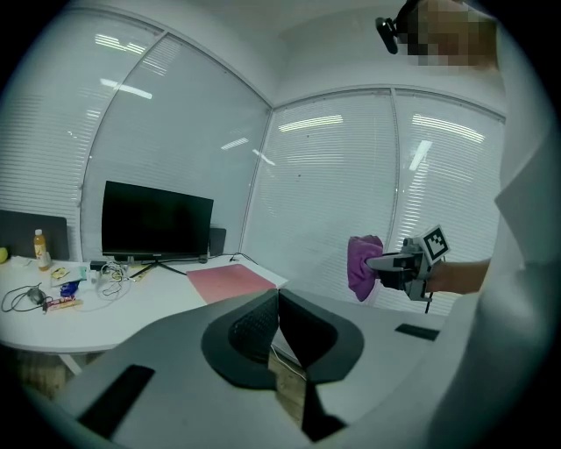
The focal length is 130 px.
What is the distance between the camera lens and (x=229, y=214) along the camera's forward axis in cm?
113.5

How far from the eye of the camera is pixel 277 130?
1.18m

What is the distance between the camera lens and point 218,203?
40.52 inches

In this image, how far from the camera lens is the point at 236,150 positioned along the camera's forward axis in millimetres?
1035

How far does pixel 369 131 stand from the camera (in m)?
0.70

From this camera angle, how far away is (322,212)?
2.894 feet

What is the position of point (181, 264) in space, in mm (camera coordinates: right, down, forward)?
(-661, 273, 759)

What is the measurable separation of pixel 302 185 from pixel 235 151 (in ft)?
2.15

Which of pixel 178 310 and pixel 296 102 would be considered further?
pixel 296 102

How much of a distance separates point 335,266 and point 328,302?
835mm

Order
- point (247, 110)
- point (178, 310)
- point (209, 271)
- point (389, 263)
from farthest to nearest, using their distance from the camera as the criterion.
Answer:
point (247, 110) → point (209, 271) → point (178, 310) → point (389, 263)

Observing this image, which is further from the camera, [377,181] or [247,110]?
[247,110]

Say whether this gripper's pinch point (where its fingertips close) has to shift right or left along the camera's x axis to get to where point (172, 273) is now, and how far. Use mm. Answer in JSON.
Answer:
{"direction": "left", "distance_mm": 630}

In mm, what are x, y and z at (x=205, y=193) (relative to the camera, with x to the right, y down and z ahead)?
(-554, -236, 918)

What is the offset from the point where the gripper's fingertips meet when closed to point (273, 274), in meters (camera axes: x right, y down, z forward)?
(-0.043, 0.332, 0.874)

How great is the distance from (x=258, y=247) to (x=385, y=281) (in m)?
1.06

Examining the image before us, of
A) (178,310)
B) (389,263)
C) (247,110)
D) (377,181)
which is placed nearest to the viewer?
(389,263)

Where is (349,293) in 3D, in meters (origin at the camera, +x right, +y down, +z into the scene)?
(0.452, 0.441, 0.728)

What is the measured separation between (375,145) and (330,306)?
103.9 cm

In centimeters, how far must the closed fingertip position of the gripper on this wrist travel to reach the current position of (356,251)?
23.9

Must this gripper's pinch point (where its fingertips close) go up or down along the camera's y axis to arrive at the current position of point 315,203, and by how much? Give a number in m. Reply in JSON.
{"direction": "up", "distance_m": 0.199}

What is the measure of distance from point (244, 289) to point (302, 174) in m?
0.90

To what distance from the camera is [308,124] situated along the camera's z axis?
974 millimetres

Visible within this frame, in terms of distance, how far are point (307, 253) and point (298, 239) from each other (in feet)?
0.39

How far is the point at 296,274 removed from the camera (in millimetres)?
960

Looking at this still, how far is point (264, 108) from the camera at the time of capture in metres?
1.14

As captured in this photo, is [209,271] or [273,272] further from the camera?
[273,272]
